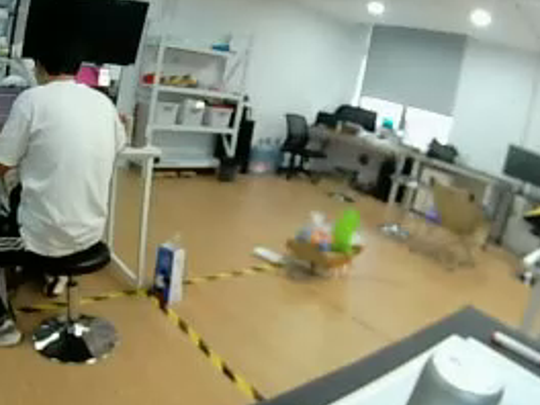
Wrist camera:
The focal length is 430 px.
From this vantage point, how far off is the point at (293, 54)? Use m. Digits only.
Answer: 5.53
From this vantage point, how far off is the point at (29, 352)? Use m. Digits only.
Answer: 1.46
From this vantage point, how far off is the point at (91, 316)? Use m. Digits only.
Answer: 1.82
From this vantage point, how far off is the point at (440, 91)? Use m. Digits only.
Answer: 5.28
